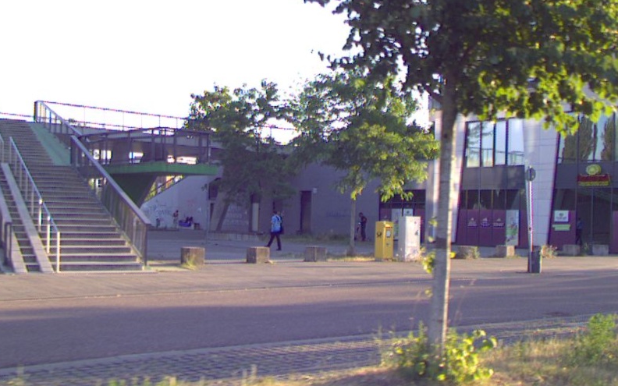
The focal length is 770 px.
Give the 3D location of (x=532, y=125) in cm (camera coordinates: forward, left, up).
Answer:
(4374, -1200, 345)

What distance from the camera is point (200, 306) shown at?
1304cm

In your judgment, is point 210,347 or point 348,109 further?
point 348,109

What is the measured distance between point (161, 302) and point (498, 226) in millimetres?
32553

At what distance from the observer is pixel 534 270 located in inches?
932

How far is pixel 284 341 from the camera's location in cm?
1007

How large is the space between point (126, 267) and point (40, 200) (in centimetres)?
611

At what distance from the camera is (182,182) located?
67437 mm

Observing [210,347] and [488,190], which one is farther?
[488,190]

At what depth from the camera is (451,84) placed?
693cm

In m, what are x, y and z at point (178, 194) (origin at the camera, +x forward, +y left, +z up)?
(67.99, 11.67, -0.10)

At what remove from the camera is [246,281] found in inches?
678

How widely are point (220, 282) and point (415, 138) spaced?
1434cm

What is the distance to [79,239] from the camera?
2040cm

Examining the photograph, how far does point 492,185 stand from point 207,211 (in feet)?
91.3

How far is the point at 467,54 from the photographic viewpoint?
6842 mm

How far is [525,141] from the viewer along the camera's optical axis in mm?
42554

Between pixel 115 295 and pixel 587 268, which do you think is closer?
pixel 115 295

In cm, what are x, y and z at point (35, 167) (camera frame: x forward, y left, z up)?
(2732, 993, 91)

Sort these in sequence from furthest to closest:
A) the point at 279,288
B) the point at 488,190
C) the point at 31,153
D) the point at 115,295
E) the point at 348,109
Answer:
the point at 488,190
the point at 31,153
the point at 348,109
the point at 279,288
the point at 115,295

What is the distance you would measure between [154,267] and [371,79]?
12830 mm

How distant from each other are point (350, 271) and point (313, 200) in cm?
3366

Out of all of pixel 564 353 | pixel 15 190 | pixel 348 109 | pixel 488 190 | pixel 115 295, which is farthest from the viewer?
pixel 488 190
